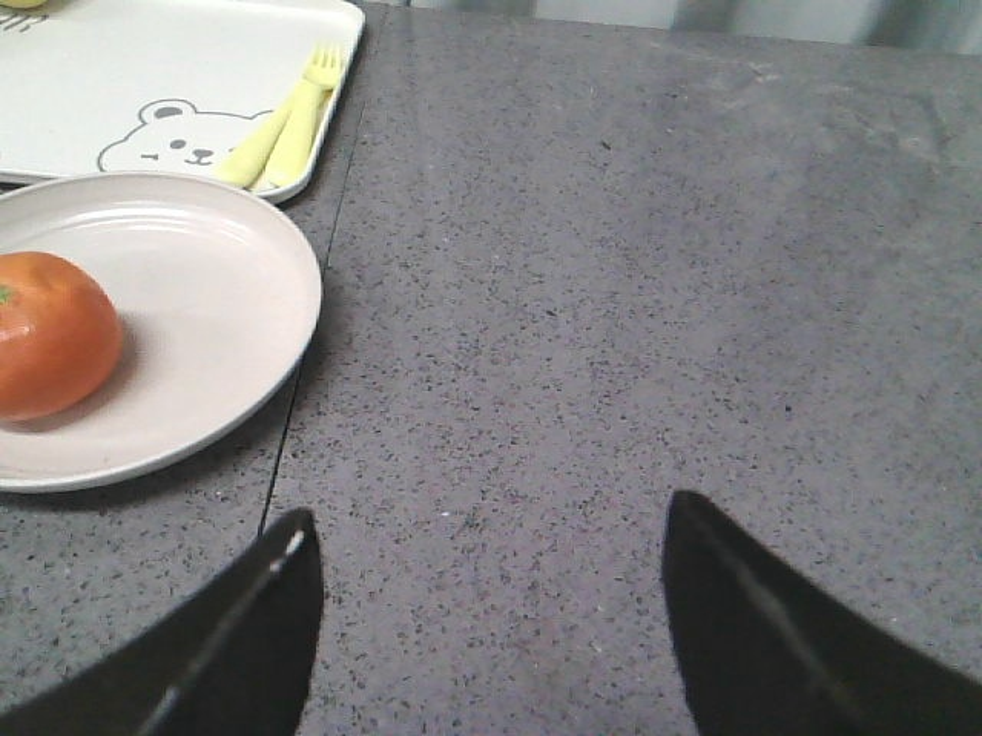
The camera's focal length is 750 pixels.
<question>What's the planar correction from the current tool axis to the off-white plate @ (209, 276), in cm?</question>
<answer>14.9 cm left and 3.2 cm down.</answer>
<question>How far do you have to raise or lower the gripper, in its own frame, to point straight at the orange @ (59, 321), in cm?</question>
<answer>2.5 cm down.</answer>
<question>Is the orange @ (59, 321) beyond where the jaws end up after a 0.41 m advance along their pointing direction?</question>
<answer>No.</answer>
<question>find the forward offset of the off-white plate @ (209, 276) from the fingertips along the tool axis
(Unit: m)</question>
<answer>About 0.284 m.</answer>
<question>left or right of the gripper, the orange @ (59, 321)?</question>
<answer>Left.</answer>
